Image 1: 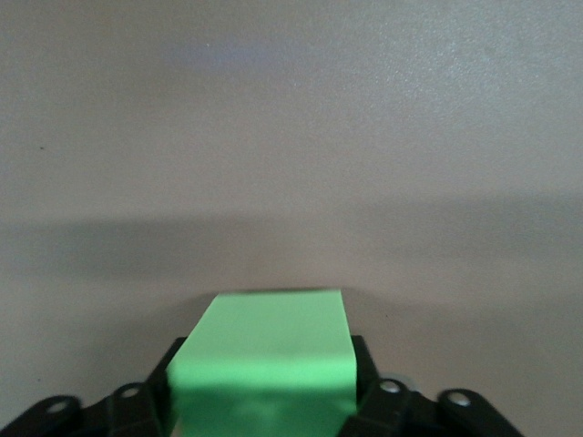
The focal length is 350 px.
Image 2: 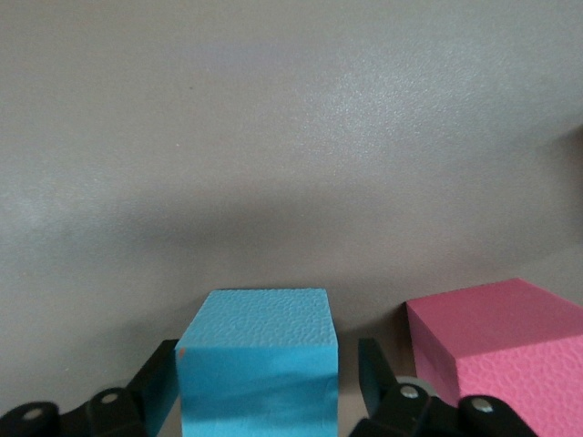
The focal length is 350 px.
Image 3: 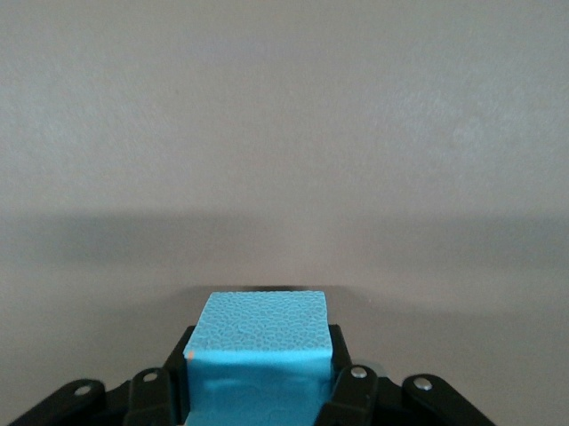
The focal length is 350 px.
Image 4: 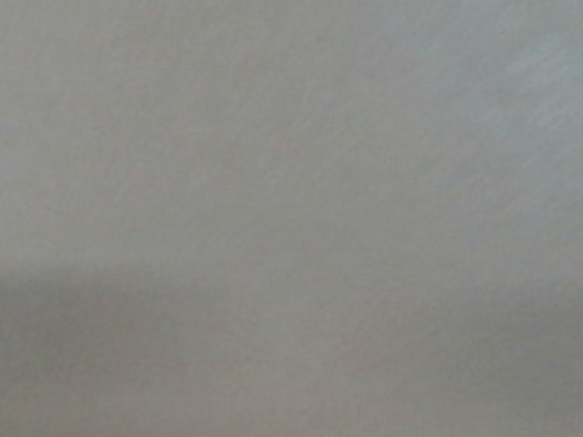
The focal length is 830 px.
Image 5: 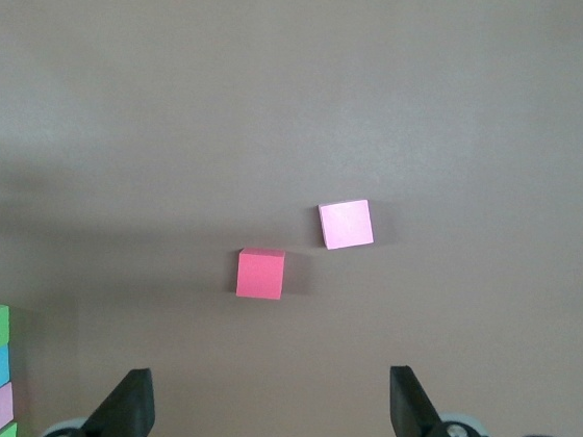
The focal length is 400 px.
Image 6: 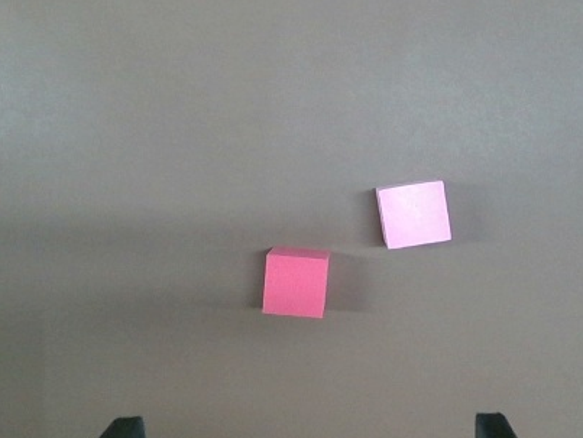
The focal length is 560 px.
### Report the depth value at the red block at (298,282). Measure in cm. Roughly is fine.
55

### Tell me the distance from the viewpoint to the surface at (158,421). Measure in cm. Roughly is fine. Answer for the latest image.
65

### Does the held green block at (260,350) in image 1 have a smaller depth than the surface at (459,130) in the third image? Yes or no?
Yes.

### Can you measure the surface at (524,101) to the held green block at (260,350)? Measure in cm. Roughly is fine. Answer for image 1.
16

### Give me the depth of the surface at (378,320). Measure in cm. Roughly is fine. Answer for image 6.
61

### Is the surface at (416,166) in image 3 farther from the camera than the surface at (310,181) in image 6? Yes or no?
No.

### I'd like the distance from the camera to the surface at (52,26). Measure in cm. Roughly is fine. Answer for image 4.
21

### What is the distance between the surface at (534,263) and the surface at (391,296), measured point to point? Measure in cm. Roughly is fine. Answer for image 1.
7

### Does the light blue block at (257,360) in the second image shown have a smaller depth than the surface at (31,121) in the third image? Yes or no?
Yes.

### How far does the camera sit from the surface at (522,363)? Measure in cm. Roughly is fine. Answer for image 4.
22

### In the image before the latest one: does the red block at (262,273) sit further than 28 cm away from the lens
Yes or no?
Yes.

